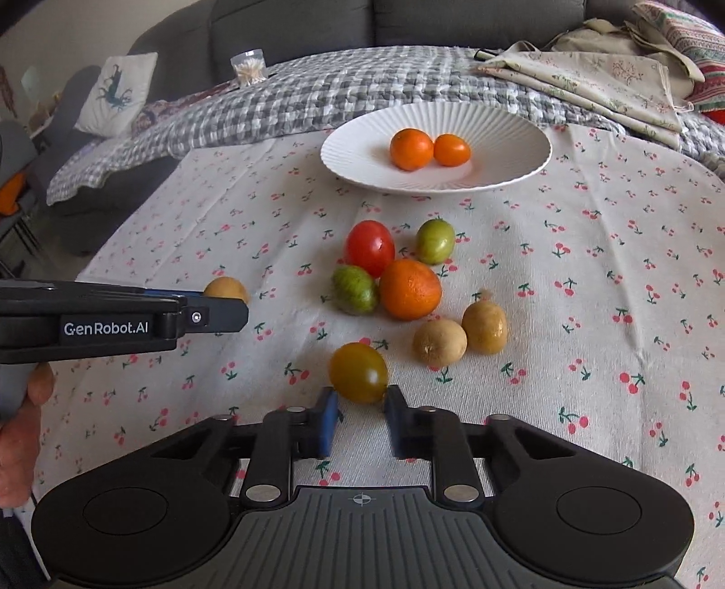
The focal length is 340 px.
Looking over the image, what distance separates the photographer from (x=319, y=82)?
428 mm

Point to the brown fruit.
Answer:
(225,289)

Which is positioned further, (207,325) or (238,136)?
(238,136)

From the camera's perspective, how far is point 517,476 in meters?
0.06

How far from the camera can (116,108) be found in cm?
85.7

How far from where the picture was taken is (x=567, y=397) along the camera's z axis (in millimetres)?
146

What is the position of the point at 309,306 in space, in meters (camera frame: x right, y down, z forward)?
(-0.036, -0.005, 0.222)

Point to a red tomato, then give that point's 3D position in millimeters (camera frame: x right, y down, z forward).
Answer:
[369,247], at (4, -42, 214)

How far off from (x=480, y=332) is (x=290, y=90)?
0.48 m

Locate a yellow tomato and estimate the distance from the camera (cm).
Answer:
[359,373], 15.1 cm

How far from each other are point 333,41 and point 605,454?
1.04 meters

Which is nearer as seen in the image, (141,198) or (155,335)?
(155,335)

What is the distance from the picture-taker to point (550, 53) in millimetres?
395

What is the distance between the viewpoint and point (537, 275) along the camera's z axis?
200 millimetres

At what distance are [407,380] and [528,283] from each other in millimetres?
101

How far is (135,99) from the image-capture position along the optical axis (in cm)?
86.7

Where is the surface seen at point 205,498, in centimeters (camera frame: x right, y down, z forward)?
(-3.0, 3.5, 5.2)

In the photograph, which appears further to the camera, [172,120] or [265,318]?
[172,120]

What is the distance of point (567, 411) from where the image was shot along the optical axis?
0.14 meters

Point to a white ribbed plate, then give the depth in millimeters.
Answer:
[363, 154], 309 millimeters

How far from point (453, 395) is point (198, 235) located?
297 mm
